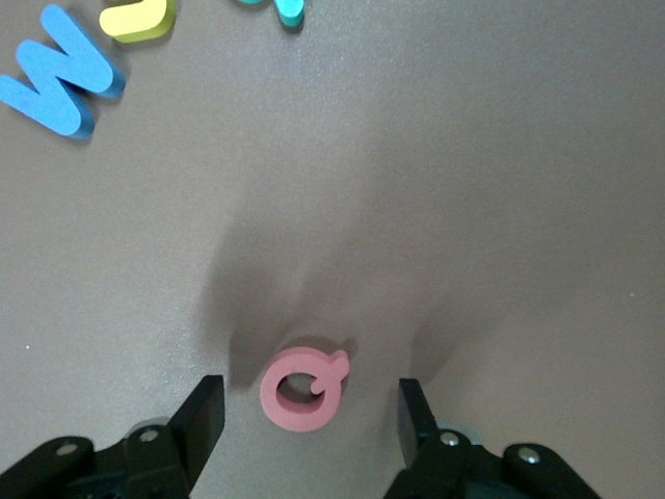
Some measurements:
### Were the yellow letter at (x=147, y=20) dragged directly away from the gripper, would it drift left or right in this view? Answer in JSON.
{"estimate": "left"}

### Which image direction, left or right, takes a centred tool toward the blue letter at (x=52, y=104)? Answer in JSON.
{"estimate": "left"}

### Could a small leftward step, from the camera's view, help line the gripper up with the blue letter at (x=52, y=104)? Answer in JSON.
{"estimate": "yes"}

